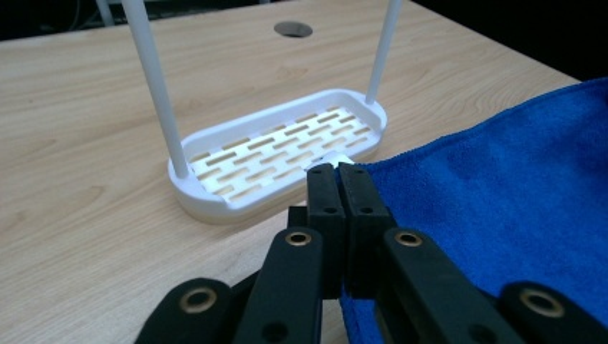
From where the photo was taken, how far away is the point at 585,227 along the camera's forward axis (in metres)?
0.204

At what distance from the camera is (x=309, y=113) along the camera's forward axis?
259mm

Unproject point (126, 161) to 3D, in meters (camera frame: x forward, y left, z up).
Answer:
(0.222, 0.127, 0.008)

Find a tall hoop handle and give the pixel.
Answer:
(158, 80)

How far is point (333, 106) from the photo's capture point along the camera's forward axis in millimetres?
269

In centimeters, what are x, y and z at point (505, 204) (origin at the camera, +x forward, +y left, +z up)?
(20.6, -13.4, -2.1)

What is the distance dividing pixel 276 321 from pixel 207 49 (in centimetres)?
34.8

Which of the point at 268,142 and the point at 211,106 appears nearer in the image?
the point at 268,142

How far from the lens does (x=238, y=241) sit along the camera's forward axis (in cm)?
18.8

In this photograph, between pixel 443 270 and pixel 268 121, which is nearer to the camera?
pixel 443 270

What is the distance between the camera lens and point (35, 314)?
150 millimetres

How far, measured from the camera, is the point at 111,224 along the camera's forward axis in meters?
0.187

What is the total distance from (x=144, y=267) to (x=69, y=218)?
61mm

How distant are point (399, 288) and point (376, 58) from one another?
20.1cm

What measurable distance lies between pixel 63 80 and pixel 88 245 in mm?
184

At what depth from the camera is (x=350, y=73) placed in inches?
13.23

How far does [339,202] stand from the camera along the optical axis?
8.7cm

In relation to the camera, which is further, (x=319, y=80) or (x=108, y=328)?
(x=319, y=80)
